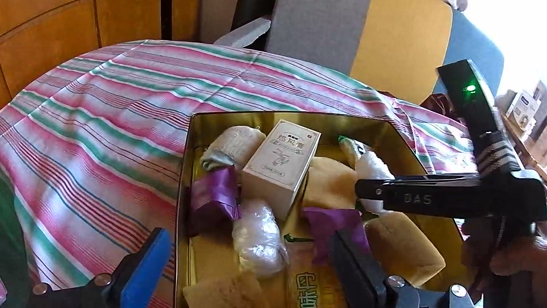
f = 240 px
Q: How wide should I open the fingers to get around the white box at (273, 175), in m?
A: Just about 0.052 m.
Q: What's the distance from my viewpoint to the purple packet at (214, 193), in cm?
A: Looks like 20.3 cm.
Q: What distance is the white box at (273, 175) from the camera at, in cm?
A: Somewhere near 21.2 cm.
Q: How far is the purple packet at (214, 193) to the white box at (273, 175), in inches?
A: They're about 2.1 in apart.
